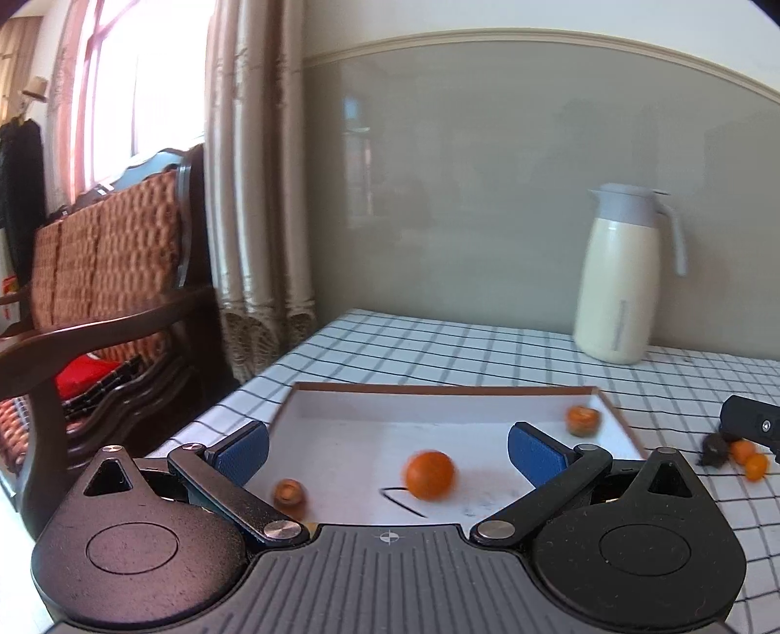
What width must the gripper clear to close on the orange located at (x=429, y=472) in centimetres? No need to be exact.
That'd be about 4 centimeters.
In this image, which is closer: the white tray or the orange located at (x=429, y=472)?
Closer: the orange
